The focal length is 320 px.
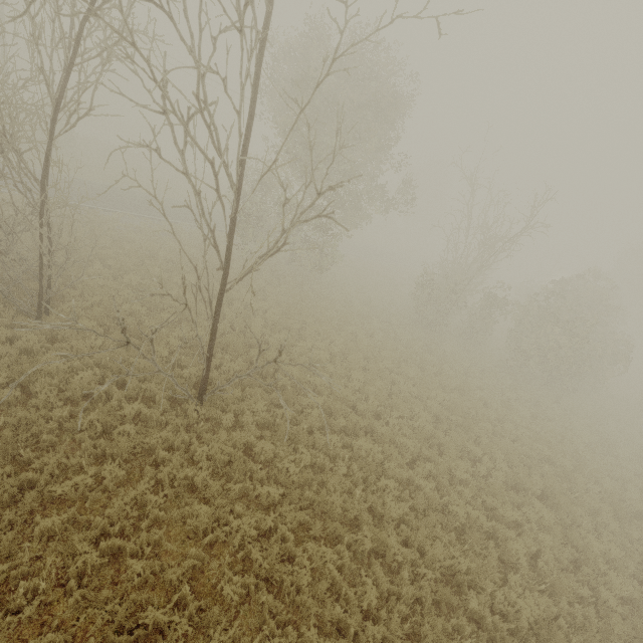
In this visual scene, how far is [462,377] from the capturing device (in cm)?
1602

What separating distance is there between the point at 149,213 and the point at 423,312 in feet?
65.8

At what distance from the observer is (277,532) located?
6.63 meters

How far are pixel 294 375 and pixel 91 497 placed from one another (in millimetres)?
6664

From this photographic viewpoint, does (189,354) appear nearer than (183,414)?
No

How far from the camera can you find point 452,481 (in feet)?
33.1

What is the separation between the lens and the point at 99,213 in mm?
19844

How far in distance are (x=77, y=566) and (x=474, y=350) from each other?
21.1 metres

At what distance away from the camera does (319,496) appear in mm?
7770

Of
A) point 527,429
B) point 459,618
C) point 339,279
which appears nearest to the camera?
point 459,618

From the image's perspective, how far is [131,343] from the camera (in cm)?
639

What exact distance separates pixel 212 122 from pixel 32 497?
759 cm

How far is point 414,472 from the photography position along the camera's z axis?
32.0 feet

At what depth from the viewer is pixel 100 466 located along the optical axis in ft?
22.7

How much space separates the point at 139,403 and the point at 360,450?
6320mm

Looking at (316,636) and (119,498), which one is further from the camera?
(119,498)

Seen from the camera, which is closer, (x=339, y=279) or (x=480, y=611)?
(x=480, y=611)

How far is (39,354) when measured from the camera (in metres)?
8.53

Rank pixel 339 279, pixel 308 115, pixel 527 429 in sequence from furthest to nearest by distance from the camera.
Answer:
pixel 339 279
pixel 308 115
pixel 527 429

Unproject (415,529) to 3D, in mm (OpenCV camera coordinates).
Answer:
(2395, 5314, 8195)

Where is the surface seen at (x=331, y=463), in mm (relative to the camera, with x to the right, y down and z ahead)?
(258, 3848, 8703)

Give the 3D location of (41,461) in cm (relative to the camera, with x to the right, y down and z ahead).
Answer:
(-575, 288, 661)
